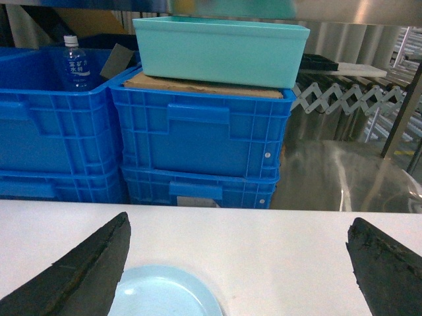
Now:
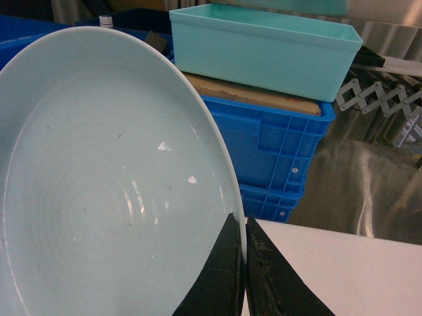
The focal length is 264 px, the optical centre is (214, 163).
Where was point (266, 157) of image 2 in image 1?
[239, 144]
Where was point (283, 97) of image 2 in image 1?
[248, 89]
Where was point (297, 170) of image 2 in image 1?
[269, 154]
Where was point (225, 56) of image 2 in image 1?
[189, 57]
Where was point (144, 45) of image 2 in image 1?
moved
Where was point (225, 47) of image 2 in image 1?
[188, 47]
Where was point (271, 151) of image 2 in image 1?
[243, 137]
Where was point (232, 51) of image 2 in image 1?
[195, 51]
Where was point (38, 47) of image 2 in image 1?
out of view
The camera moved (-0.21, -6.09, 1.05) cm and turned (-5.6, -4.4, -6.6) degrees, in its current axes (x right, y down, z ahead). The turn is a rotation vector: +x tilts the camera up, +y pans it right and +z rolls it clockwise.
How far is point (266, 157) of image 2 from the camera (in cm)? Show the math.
Same point in image 1: (239, 144)
Lens distortion: small
With the camera's turn undone = (239, 144) rotated by (5.6, 4.4, 6.6) degrees = (264, 122)
Parallax in y = 122 - 157 = -35 px
Pixels from centre = 122 - 163 = -41 px
Depth = (focal length * move down - pixels from centre * move ahead) / parallax = (264 * (-6.09) - (-41) * 1.05) / (-35) = (-1607.76 - (-43.05)) / (-35) = -1564.71 / (-35) = 44.7 cm
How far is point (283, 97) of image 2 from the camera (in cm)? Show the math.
Same point in image 1: (248, 89)
Lens distortion: small
With the camera's turn undone = (248, 89) rotated by (5.6, 4.4, 6.6) degrees = (281, 65)
Parallax in y = 65 - 97 = -32 px
Pixels from centre = 65 - 163 = -98 px
Depth = (focal length * move down - pixels from centre * move ahead) / parallax = (264 * (-6.09) - (-98) * 1.05) / (-32) = (-1607.76 - (-102.9)) / (-32) = -1504.86 / (-32) = 47.0 cm
